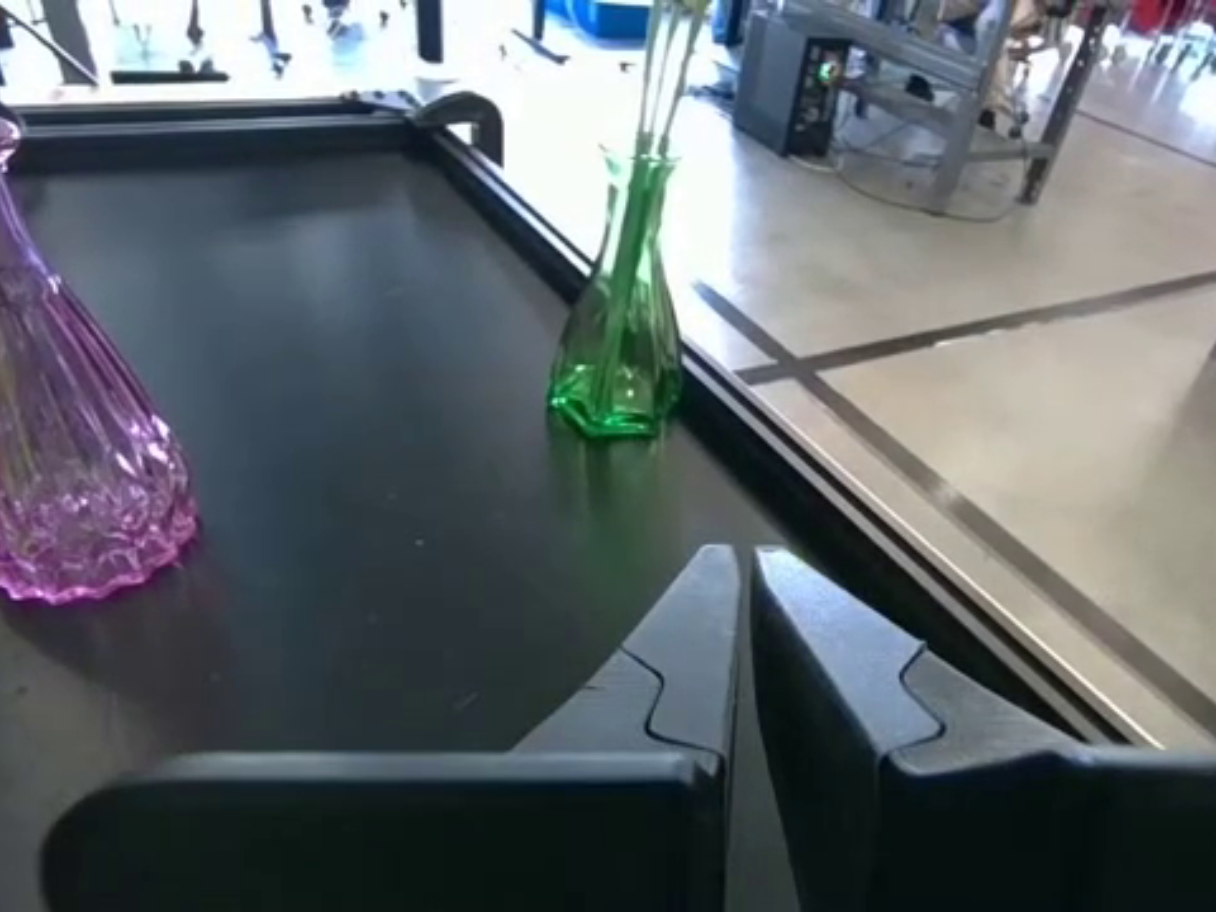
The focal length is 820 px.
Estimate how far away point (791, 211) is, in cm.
295.0
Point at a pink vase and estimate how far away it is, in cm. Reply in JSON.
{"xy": [64, 480], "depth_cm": 23.9}
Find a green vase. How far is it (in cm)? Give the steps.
Pixel: (616, 371)
Edge pixels: (608, 437), (648, 156)
Apparent size = √((648 − 608)² + (437 − 156)²) = 284 px
Actual size ≈ 12.5 cm
Distance = focal length × actual size / apparent size = 820 × 12.5 / 284 = 36.1 cm
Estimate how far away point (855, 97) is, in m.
3.452
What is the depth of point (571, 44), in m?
4.381
